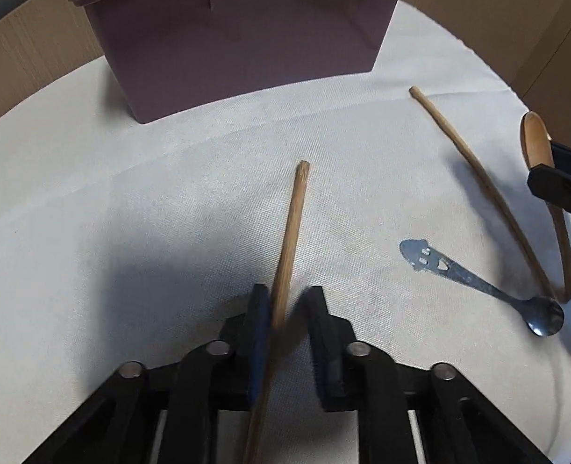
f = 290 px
### Locate a wooden chopstick with one point.
(291, 228)

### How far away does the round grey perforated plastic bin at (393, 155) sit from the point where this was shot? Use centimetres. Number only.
No round grey perforated plastic bin visible.

### Is a purple utensil bin visible? (yes/no)
Yes.

### Locate the metal smiley-handled spoon and estimate the distance from the camera (centimetres).
(473, 280), 15.7 cm

### Looking at this photo, what's the depth of point (388, 11)? Use centimetres. Number only.
15.2

